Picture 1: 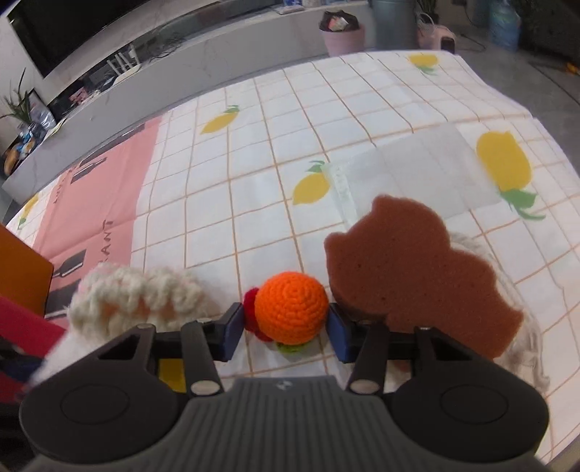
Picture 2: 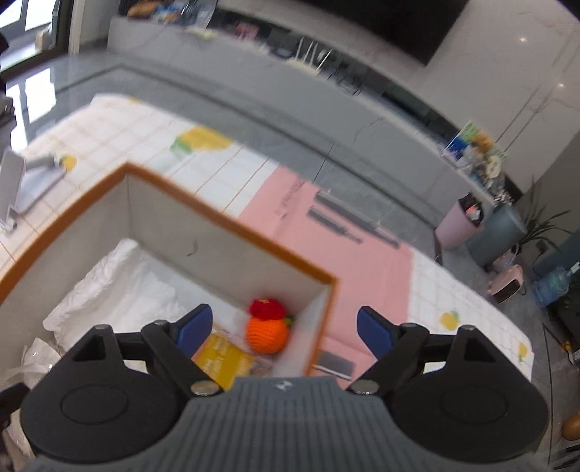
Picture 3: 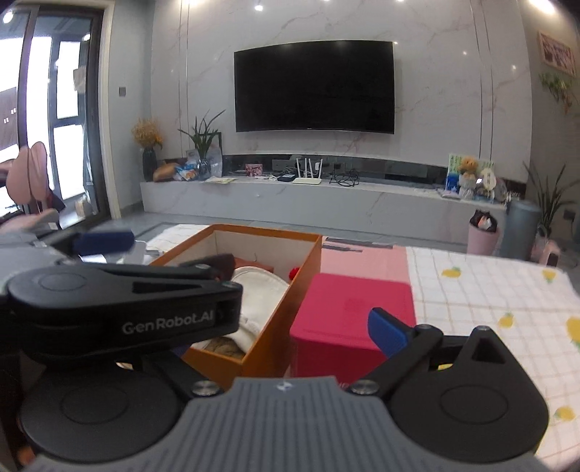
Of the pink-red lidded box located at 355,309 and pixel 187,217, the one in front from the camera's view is the pink-red lidded box located at 355,309.
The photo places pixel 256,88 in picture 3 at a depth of 180.5 cm.
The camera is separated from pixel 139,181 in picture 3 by 245.9 cm.
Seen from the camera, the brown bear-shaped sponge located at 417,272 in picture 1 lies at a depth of 13.1 cm.
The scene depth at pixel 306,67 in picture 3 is 163.8 cm.
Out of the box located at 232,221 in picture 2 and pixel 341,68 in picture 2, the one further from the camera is pixel 341,68 in picture 2.
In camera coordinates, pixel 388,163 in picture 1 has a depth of 22.8 cm.
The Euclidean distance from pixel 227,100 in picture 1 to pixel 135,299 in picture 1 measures 33.2 cm.
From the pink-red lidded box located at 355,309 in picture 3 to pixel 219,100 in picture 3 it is 226.0 cm.
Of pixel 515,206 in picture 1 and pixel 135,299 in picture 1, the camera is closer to pixel 135,299 in picture 1.
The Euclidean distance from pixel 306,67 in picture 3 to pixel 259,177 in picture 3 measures 93.0 cm.
